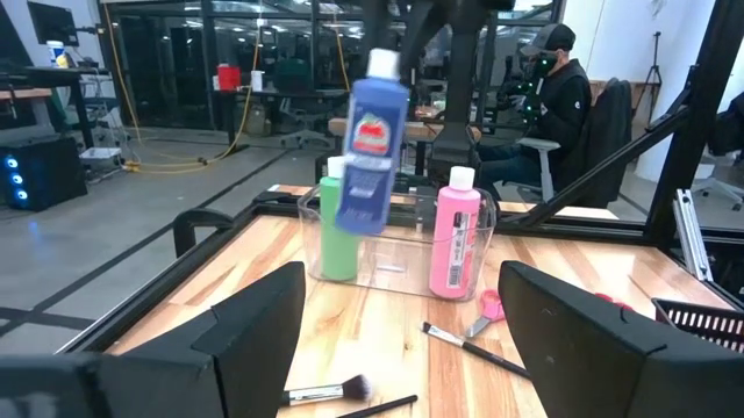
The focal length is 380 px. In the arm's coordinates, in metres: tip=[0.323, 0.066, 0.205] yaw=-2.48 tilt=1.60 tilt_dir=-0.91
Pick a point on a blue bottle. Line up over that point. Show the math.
Blue bottle: at (372, 146)
Spot straight below the gripper: below the picture
Offset right in the picture ≈ -0.014 m
Offset up in the picture ≈ 0.238 m
Picture right, in the arm's axes = (cos(yaw), sin(yaw)) = (cos(-2.48), sin(-2.48)) = (-0.789, -0.614)
Picture up, in the arm's axes = (-sin(yaw), cos(yaw)) = (0.614, -0.789)
Move = offset right * picture right + offset up * picture up = -0.014 * (-0.789, -0.614) + 0.238 * (0.614, -0.789) = (0.157, -0.179) m
New position = tip + move = (0.323, 0.066) + (0.157, -0.179) = (0.480, -0.113) m
Distance to move = sqrt(0.157^2 + (-0.179)^2) = 0.238 m
Already lined up (within 0.02 m)? 0.238 >= 0.02, so no
